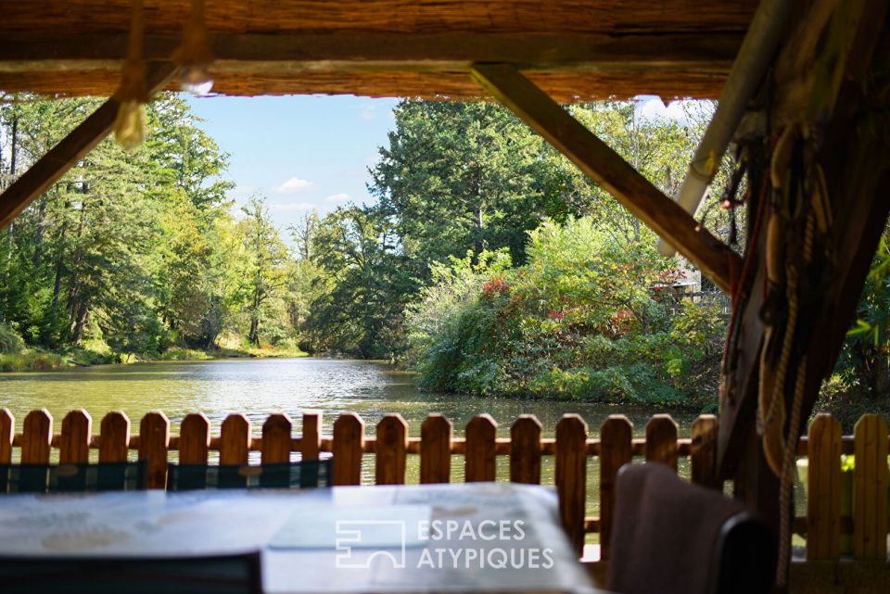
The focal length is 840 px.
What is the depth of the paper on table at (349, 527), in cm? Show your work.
Endpoints: (277, 531), (430, 528)
Actual size ~ 33.2 cm
Apparent size = sqrt((430 - 277)**2 + (531 - 528)**2) = 153 px
Distance = focal length * actual size / apparent size = 840 * 33.2 / 153 = 182.3 cm
